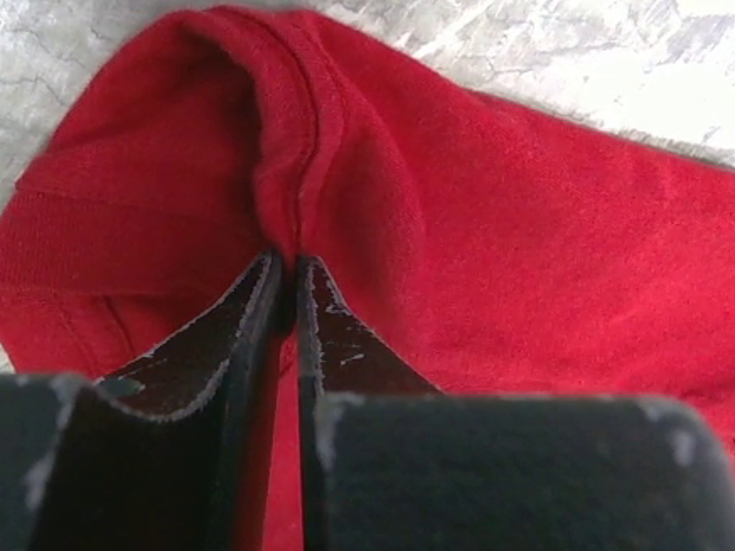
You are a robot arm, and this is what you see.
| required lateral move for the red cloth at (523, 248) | right |
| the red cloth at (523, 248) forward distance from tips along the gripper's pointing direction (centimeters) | 2 |
